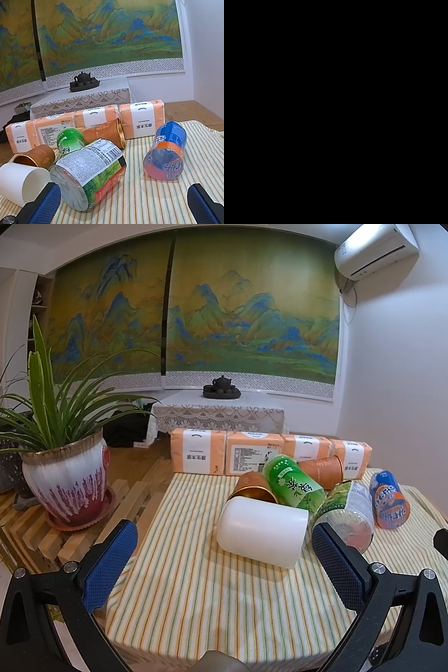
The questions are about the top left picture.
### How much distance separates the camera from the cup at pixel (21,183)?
The cup at pixel (21,183) sits about 22.0 centimeters away.

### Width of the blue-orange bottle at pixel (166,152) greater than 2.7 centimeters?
yes

